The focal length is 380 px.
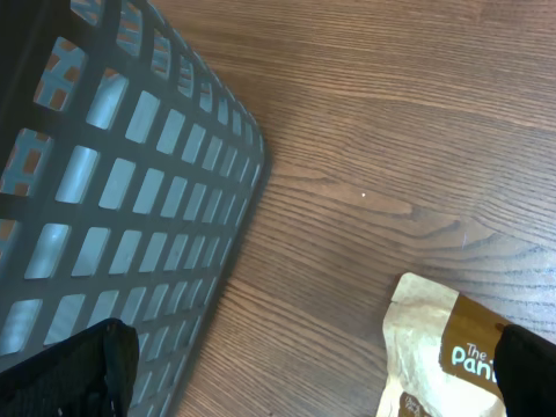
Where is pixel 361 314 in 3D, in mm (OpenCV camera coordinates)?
(73, 91, 318)

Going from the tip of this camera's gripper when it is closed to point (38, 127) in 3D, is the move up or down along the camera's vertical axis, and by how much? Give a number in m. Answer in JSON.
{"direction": "up", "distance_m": 0.064}

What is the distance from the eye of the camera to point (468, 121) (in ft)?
0.996

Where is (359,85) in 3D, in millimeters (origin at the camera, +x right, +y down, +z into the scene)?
(78, -117, 350)

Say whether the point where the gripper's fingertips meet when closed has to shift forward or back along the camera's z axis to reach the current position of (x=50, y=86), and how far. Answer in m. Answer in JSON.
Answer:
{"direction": "forward", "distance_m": 0.053}

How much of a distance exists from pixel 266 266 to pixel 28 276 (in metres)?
0.218

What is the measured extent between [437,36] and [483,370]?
27.7cm

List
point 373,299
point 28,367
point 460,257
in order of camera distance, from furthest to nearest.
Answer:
point 373,299 → point 460,257 → point 28,367

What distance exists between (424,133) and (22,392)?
31.9cm

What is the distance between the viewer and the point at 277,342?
1.139 feet

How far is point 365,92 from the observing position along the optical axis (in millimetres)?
347

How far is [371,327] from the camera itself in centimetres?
31.3

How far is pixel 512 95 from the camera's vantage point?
0.292 m

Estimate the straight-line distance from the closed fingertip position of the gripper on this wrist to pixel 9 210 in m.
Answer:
0.127

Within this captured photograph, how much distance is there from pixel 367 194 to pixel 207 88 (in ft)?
0.547

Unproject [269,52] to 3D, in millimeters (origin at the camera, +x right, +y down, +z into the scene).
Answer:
(-8, -165, 399)

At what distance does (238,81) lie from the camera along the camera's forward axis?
16.16 inches

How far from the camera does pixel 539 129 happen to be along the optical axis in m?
0.280

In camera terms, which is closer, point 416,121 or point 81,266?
point 81,266

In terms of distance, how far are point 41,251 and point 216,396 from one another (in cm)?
25.8

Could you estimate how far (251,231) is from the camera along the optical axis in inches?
14.79

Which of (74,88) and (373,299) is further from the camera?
(373,299)

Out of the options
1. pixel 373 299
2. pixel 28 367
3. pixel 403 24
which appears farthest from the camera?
pixel 403 24

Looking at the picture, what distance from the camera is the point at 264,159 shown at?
1.146ft

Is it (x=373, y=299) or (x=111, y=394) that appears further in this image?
(x=373, y=299)

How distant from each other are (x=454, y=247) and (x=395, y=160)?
0.090 metres

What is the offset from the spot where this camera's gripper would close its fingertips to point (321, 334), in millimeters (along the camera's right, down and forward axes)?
(31, 77, 236)
